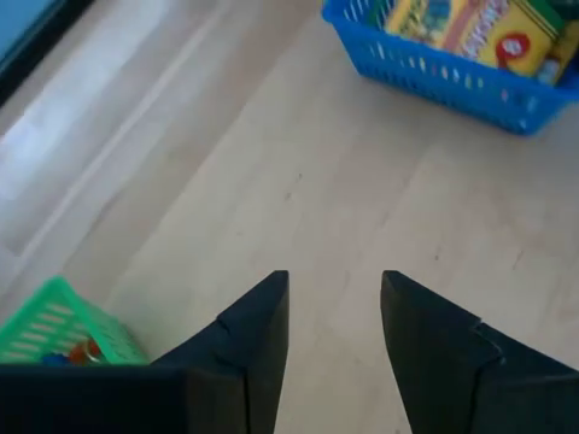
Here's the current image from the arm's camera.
how much do we shift the wrist sideways to center the fingers on the green basket at pixel (57, 320)
Answer in mm. Use signs: + is right. Answer: -150
what's the side-to-side gap from the fingers to the blue basket at pixel (496, 95)
Answer in mm. Count right as positive. Answer: +100
In the direction the fingers point, how far is the green basket at pixel (57, 320) ahead of the jaws? Answer in mm. Answer: 95
